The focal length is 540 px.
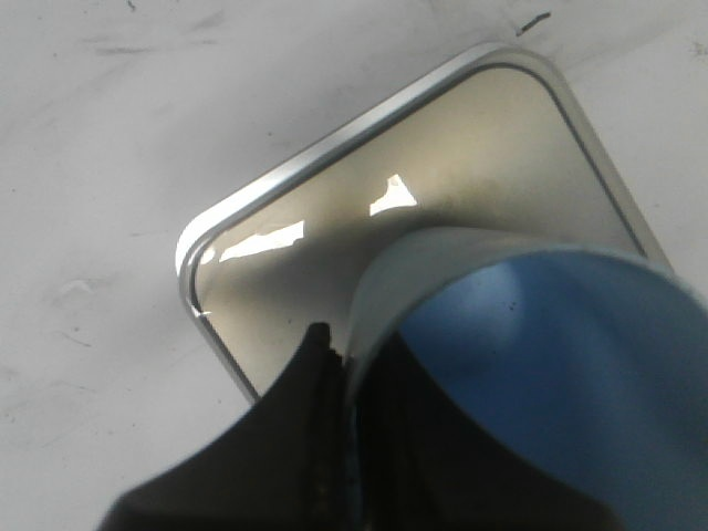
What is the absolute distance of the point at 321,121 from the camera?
20.5 cm

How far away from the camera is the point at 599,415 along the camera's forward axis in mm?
151

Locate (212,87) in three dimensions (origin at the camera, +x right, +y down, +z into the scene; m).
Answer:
(-0.053, -0.057, 0.204)

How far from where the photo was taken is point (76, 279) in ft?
0.686

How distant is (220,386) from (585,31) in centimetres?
19.8

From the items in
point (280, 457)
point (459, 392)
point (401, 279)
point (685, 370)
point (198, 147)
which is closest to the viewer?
point (280, 457)

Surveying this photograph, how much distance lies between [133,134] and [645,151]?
19.7 centimetres

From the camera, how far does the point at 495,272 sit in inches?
7.51

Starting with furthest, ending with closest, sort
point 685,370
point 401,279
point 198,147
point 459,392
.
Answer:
1. point 198,147
2. point 459,392
3. point 401,279
4. point 685,370

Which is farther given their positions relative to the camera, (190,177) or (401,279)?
(190,177)

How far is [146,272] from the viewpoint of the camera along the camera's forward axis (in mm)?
210

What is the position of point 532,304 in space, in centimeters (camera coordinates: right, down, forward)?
(6.0, 2.1, 18.3)

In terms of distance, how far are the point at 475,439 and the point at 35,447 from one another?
204 mm

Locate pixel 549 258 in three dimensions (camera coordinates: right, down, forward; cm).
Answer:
(6.4, 0.6, 17.8)

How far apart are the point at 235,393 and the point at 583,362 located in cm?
13.0

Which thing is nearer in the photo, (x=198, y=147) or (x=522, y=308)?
(x=522, y=308)

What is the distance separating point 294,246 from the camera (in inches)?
6.78

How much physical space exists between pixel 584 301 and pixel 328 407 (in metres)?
0.107

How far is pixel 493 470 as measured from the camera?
0.224 ft

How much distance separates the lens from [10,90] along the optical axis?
0.202m

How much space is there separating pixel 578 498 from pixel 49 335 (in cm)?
20.6

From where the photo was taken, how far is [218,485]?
6.2cm

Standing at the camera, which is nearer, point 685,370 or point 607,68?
point 685,370
